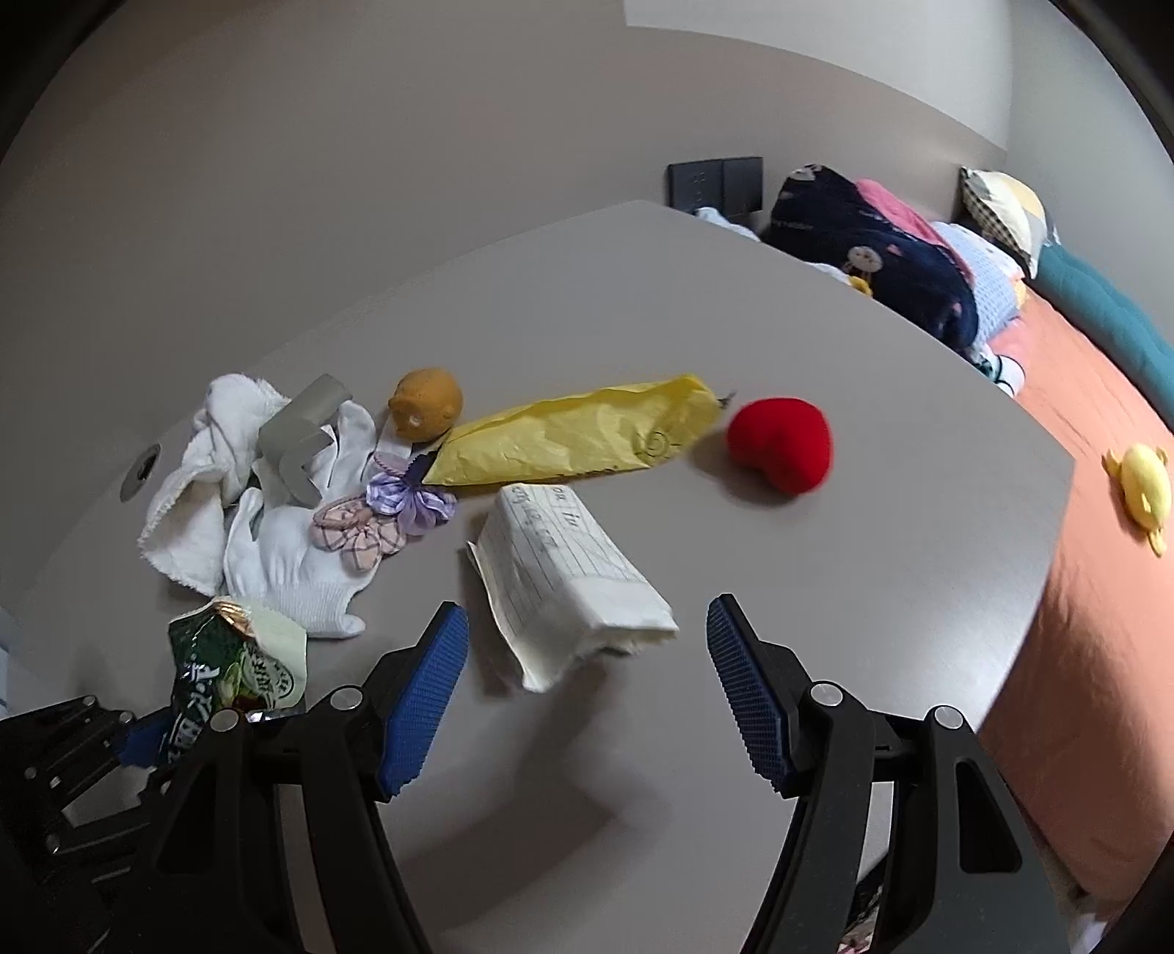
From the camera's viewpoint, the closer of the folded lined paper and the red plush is the folded lined paper.
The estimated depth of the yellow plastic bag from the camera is 0.194 m.
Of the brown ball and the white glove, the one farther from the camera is the brown ball.
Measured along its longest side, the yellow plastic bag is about 0.122 m.
